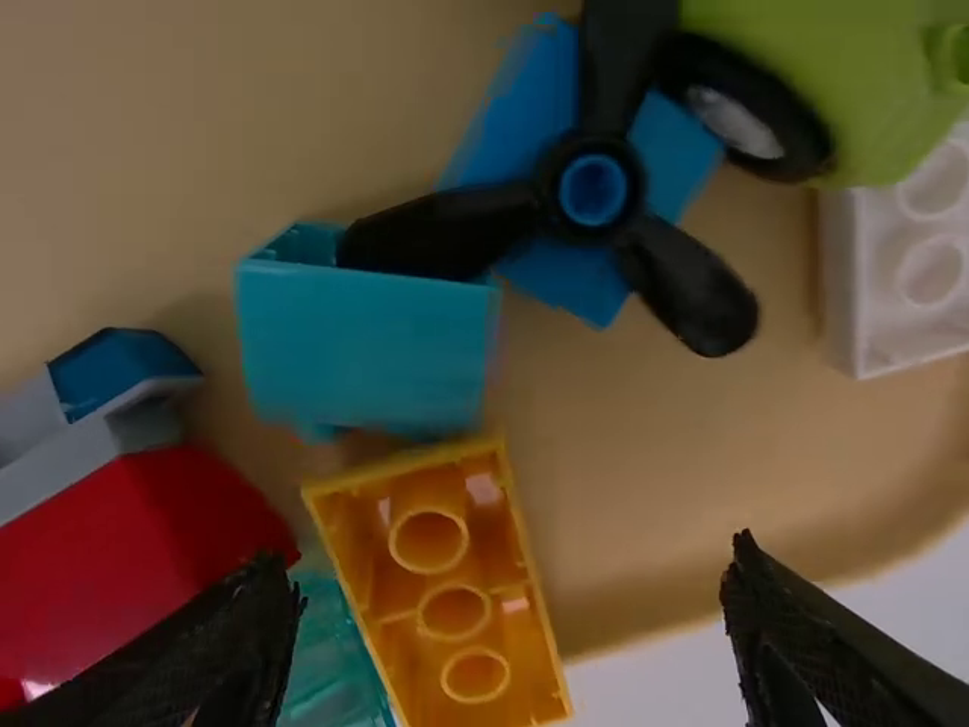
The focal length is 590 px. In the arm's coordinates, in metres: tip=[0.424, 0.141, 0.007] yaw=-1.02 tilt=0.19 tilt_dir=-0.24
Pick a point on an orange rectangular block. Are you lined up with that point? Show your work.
Orange rectangular block: at (454, 611)
Where the gripper would land: (492, 543)
Error right in the image ≈ -0.007 m
Error up in the image ≈ -0.013 m
Image right, in the arm's axes = (cos(yaw), sin(yaw)) = (cos(-1.02), sin(-1.02)) = (0.523, -0.852)
Image up, in the arm's axes = (-sin(yaw), cos(yaw)) = (0.852, 0.523)
Move = error right * image right + error up * image up = -0.007 * (0.523, -0.852) + (-0.013) * (0.852, 0.523) = (-0.015, -0.001) m
New position = tip + move = (0.424, 0.141) + (-0.015, -0.001) = (0.409, 0.140) m
Length of the move = sqrt((-0.015)^2 + (-0.001)^2) = 0.015 m
Lined up (within 0.02 m)? 0.015 < 0.02, so yes
